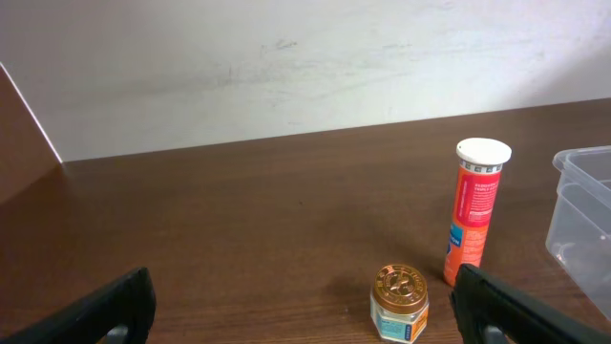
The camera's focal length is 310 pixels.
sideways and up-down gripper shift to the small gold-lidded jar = right by 6.5 cm, down by 10.5 cm
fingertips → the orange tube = 18.9 cm
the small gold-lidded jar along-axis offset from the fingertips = 8.2 cm
